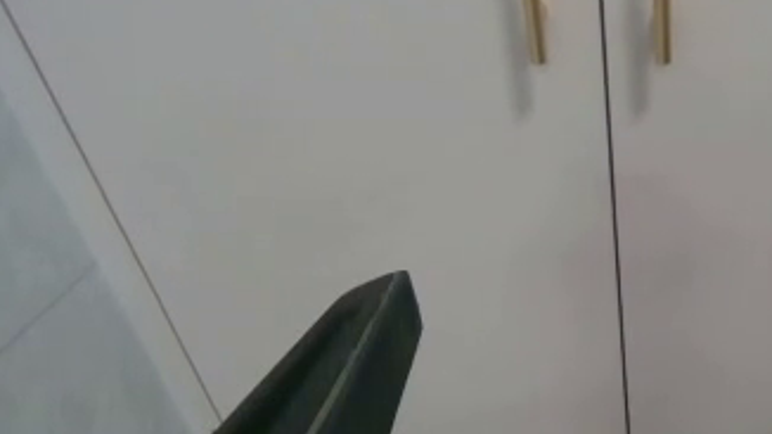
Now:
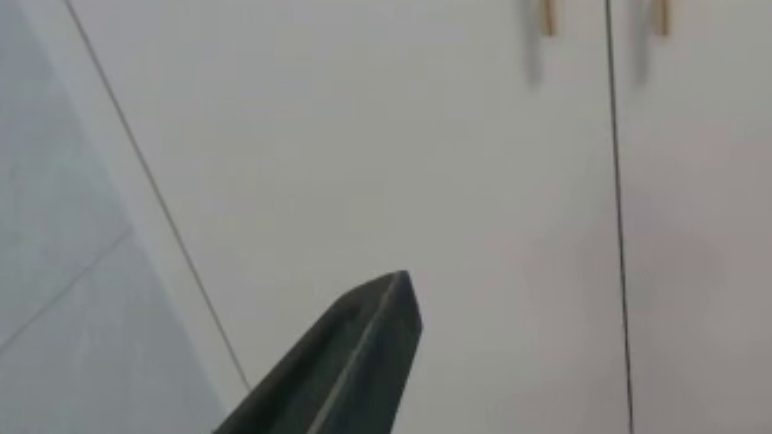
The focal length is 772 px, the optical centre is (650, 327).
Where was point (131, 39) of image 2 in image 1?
[85, 66]
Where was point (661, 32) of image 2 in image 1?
[662, 60]
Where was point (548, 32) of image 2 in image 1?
[538, 59]
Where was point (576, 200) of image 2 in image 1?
[570, 236]
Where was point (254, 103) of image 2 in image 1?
[221, 134]
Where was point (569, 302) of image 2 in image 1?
[563, 341]
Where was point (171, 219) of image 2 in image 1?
[136, 256]
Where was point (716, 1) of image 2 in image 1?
[721, 25]
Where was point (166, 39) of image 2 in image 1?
[124, 66]
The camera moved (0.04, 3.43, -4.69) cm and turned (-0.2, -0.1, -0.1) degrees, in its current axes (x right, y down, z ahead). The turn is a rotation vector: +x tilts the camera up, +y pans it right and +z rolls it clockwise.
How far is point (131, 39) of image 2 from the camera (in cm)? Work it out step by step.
Same point in image 1: (85, 66)
Lens distortion: too large to triangulate
Estimated depth ~ 58.3 cm
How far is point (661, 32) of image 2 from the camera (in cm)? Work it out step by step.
Same point in image 1: (662, 60)
Lens distortion: small
Corrected for the turn = (662, 60) rotated by (0.2, 0.1, 0.1) degrees = (664, 57)
Disparity in y = 57 - 32 = 25 px
Pixels from centre = 57 - 327 = -270 px
Depth = (focal length * move down - pixels from centre * move ahead) / disparity = (772 * 3.43 - (-270) * (-4.69)) / 25 = (2647.96 - 1266.3) / 25 = 1381.66 / 25 = 55.3 cm
